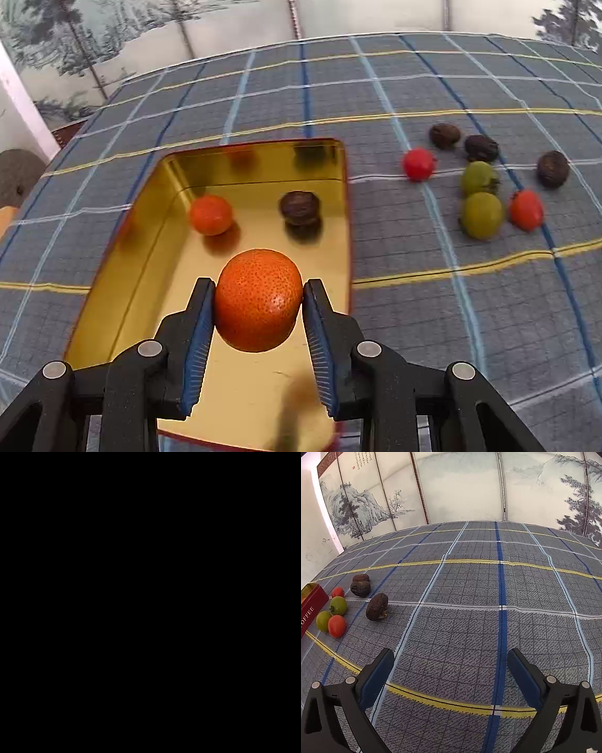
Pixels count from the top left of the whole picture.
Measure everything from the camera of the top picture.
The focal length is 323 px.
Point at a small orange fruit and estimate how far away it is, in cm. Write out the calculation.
Position in the image: (210, 214)
Edges: (188, 220), (233, 211)
Apparent size = √((233 − 188)² + (220 − 211)²) = 46 px
Real size ≈ 3.8 cm
Distance = focal length × real size ÷ apparent size = 323 × 3.8 ÷ 46 = 26.7 cm
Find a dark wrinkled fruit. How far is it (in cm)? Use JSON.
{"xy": [299, 208], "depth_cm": 25.6}
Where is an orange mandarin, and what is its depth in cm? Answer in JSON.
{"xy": [259, 307], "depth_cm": 10.1}
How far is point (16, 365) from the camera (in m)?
0.218
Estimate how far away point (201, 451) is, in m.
0.158
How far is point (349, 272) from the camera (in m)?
0.179
